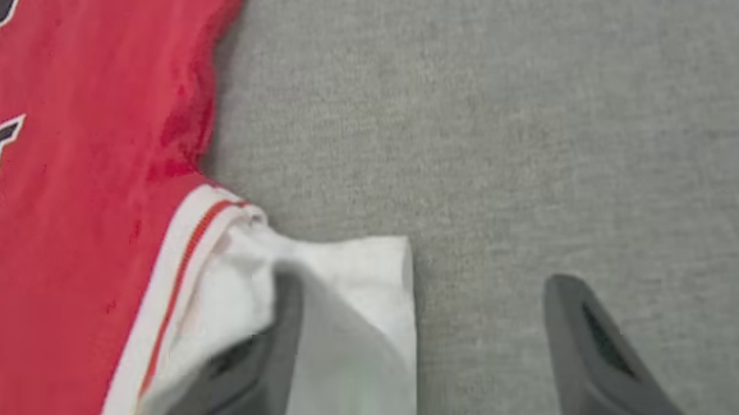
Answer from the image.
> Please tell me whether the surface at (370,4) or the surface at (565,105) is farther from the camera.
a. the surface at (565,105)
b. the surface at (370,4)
b. the surface at (370,4)
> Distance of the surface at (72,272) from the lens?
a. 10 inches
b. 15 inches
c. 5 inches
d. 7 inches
d. 7 inches
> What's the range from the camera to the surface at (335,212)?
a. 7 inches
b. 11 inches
a. 7 inches
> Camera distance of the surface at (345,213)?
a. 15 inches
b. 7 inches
b. 7 inches
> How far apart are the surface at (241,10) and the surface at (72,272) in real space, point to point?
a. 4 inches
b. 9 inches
a. 4 inches
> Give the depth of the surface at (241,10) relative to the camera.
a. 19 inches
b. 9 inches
b. 9 inches
